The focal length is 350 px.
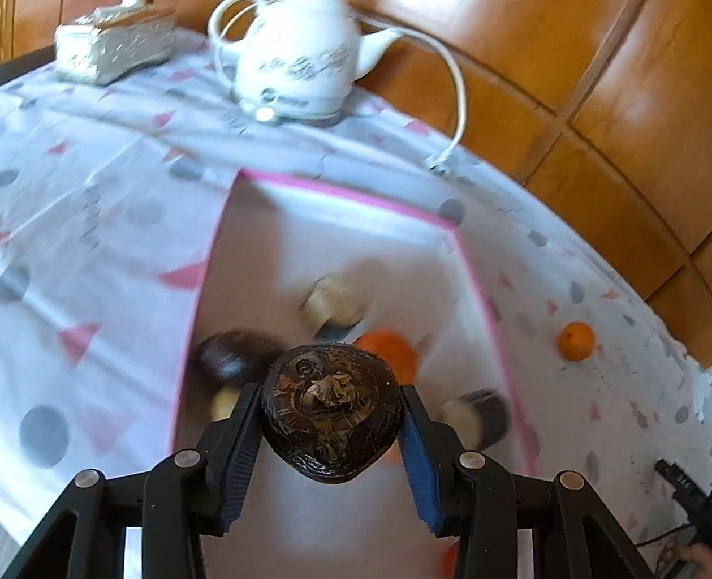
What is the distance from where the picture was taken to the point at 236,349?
140 millimetres

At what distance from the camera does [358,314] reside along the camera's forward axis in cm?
19.4

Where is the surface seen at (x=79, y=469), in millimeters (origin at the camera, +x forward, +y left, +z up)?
(103, 123, -81)

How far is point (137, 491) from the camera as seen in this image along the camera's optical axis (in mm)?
60

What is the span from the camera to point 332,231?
26.7cm

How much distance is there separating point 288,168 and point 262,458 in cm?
24.9

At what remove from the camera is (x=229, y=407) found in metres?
0.13

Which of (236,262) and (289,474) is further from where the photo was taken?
(236,262)

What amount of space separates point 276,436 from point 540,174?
54.1 cm

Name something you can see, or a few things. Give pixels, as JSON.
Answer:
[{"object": "pink-edged tray", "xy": [473, 269]}]

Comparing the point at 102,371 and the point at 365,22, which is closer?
the point at 102,371

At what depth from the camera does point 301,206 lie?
0.859 ft

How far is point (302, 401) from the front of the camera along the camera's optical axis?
0.318ft

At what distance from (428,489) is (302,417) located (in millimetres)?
41

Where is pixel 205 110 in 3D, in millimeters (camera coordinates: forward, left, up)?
(323, 164, 202)

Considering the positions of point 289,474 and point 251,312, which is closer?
point 289,474

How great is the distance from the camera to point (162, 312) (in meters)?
0.17

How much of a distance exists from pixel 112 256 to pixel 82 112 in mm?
251
